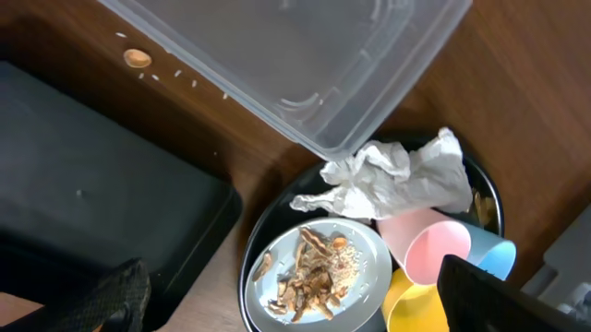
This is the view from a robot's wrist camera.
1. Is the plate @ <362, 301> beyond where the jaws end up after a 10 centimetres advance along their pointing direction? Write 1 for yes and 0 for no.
1
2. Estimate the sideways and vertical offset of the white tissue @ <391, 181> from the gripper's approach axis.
10.2 centimetres to the right, 8.4 centimetres down.
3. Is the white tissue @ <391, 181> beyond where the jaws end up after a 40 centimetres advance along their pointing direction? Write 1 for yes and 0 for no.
0
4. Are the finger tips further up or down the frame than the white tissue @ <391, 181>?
Down.
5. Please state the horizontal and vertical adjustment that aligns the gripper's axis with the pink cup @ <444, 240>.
16.5 centimetres to the right, 14.8 centimetres down.
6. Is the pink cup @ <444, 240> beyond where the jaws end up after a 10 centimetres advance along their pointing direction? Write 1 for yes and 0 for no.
1
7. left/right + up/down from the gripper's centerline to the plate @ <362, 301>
8.8 centimetres to the right, 26.7 centimetres down.
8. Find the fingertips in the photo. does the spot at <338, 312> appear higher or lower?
Lower.
